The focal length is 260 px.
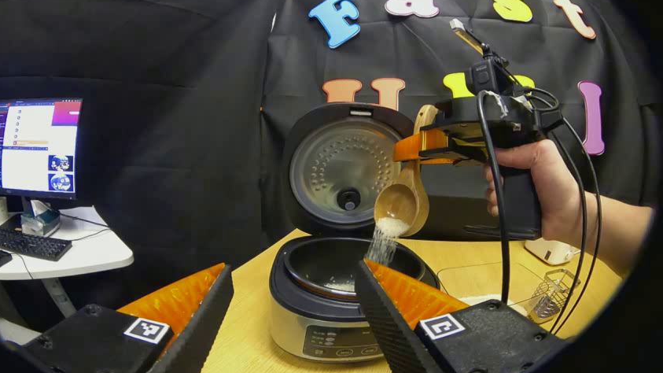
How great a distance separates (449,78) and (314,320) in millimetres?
859

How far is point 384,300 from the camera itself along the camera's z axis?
0.11 m

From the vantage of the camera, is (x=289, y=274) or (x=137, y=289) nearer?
(x=289, y=274)

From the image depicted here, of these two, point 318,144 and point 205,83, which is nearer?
point 318,144

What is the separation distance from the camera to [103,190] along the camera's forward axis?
603mm

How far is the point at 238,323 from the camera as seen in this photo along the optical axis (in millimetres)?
356

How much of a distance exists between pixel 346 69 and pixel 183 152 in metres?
0.73

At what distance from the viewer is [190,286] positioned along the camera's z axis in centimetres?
10.8

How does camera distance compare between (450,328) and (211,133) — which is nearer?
(450,328)

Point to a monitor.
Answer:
[23, 144]

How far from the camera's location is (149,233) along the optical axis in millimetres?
742

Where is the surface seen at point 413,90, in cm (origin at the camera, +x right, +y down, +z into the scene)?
(30.0, -37.2, 79.6)

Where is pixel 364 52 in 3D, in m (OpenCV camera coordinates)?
(0.151, -0.595, 0.865)

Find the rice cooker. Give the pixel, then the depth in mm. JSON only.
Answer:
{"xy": [337, 305], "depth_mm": 242}

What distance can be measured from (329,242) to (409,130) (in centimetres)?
23.7

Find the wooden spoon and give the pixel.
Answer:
(402,203)

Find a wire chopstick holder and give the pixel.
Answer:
(550, 293)

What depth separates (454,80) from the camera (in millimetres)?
712

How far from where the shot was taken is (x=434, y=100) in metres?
0.76

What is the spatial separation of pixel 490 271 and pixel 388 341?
0.63 metres

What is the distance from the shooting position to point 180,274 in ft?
2.71
